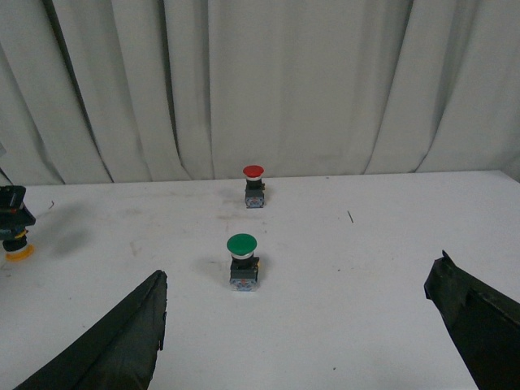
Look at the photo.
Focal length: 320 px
To head to the green button @ (x=240, y=244), should the red-capped button @ (x=252, y=171) move down or up in the image?
Down.

Is the green button @ (x=240, y=244) under 5.5 centimetres wide? Yes or no?
Yes.

